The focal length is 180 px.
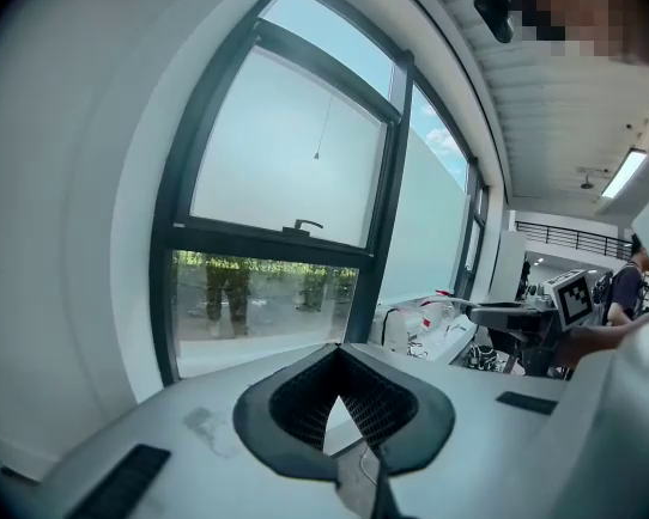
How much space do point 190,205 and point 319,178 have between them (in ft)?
1.676

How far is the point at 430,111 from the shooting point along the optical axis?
120.4 cm

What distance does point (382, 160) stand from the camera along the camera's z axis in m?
0.885

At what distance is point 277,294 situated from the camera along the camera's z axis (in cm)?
78.9

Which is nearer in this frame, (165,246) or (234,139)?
(165,246)

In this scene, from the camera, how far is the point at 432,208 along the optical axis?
1.390 meters

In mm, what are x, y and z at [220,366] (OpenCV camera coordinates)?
(-460, 473, 679)

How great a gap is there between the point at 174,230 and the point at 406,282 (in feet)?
4.718

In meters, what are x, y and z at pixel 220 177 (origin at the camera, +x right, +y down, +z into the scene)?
(-0.362, -0.283, 0.553)

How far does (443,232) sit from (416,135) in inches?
39.03

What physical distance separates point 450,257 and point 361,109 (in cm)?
188.6

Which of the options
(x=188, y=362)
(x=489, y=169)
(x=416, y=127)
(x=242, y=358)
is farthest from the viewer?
(x=489, y=169)

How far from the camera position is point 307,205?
0.749 meters

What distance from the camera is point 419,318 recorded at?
1.524 m

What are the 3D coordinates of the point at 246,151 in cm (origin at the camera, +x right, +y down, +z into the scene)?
(-28.9, -39.3, 57.5)

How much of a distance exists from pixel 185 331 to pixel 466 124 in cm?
282.9

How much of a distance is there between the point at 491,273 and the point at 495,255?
1.037 ft

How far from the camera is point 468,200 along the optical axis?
193.0 cm

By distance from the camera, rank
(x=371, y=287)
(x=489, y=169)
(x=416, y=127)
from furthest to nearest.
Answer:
(x=489, y=169) → (x=416, y=127) → (x=371, y=287)

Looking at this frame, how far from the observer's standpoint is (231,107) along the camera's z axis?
0.501 meters

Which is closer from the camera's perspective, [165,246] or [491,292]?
[165,246]

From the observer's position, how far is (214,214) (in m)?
0.569

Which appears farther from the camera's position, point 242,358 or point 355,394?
point 242,358
